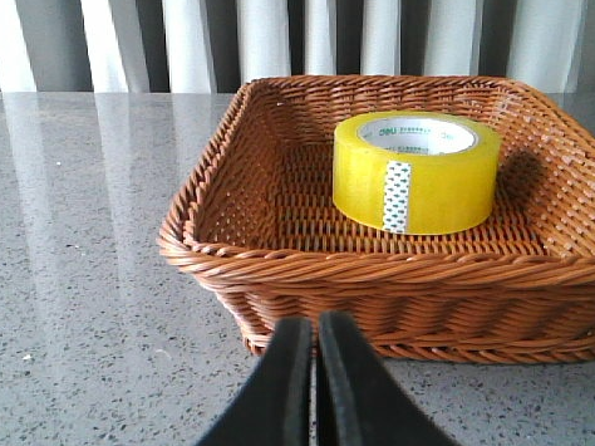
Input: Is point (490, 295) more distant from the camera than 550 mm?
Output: no
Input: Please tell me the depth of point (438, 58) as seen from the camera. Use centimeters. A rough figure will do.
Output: approx. 75 cm
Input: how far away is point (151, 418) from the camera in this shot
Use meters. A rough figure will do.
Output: approx. 0.27 m
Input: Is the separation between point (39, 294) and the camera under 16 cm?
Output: no
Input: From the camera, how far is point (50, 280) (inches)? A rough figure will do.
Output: approx. 15 in
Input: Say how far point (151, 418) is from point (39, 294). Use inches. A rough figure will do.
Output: approx. 5 in
